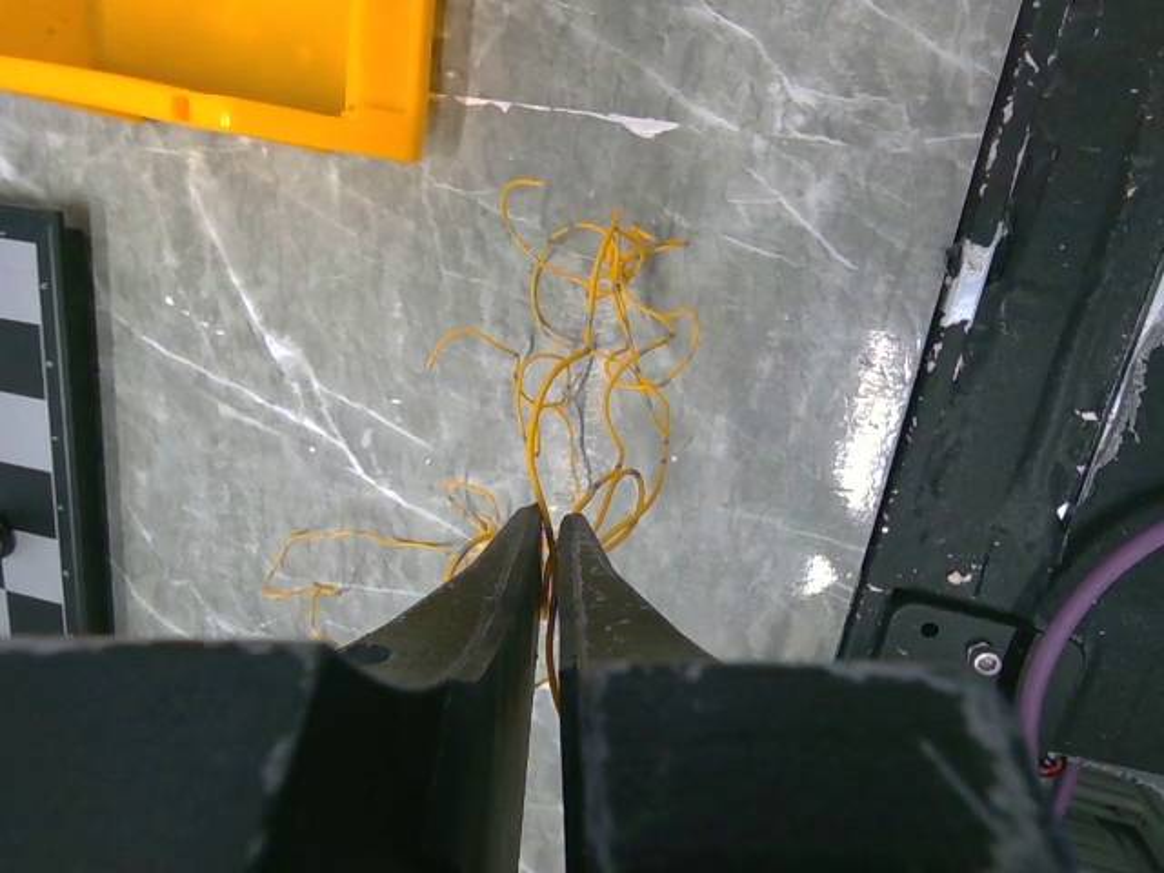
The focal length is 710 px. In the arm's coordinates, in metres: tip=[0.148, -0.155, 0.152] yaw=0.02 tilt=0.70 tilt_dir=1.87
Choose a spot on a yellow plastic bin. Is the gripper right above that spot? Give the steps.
Yellow plastic bin: at (317, 73)
Spot straight below the gripper: (652, 412)
Offset right in the picture ≈ -0.137 m
Offset up in the picture ≈ 0.133 m
Picture right, in the arm's axes = (cos(yaw), sin(yaw)) = (cos(0.02), sin(0.02)) = (1.000, 0.020)
Picture up, in the arm's axes = (-sin(yaw), cos(yaw)) = (-0.020, 1.000)
Move = offset right * picture right + offset up * picture up = -0.137 * (1.000, 0.020) + 0.133 * (-0.020, 1.000) = (-0.140, 0.130) m
Goal = tip + move = (0.148, -0.155) + (-0.140, 0.130) = (0.008, -0.025) m
Distance to move = sqrt((-0.140)^2 + 0.130^2) = 0.191 m
Lined up (within 0.02 m)? 0.191 >= 0.02, so no
